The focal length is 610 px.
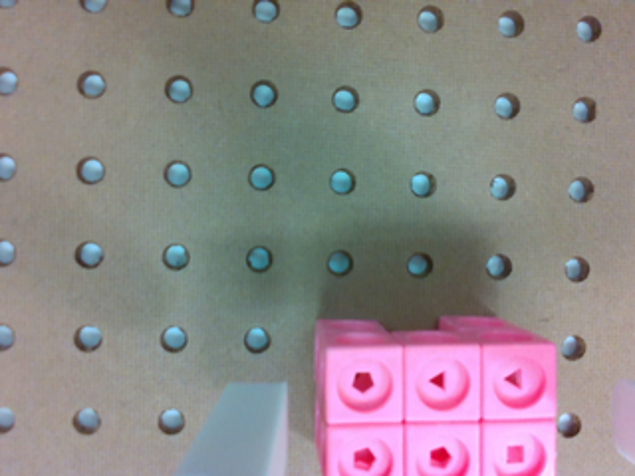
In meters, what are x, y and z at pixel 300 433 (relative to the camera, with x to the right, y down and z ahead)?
(-0.006, 0.061, 0.191)

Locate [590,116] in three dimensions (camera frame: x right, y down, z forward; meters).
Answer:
(0.086, -0.038, 0.195)

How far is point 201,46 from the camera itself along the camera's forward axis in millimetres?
183

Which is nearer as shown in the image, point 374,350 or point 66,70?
point 374,350

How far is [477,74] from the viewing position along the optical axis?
0.623ft

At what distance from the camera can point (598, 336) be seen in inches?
7.76

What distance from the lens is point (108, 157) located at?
183 mm

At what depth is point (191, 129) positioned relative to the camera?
18.4cm

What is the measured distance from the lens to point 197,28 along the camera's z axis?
0.600 ft

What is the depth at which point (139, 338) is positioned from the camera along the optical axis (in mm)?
186

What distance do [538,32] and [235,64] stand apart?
95mm

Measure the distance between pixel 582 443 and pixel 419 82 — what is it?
12.7 cm

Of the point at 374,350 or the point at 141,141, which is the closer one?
the point at 374,350

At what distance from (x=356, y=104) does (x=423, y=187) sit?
0.034m

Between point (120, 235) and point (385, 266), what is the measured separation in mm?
82

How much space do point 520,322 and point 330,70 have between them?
0.099m

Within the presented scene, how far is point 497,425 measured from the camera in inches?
6.14

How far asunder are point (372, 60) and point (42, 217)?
110mm

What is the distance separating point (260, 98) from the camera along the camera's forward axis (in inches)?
7.40

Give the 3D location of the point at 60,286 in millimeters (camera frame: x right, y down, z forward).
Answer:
(-77, 15, 183)
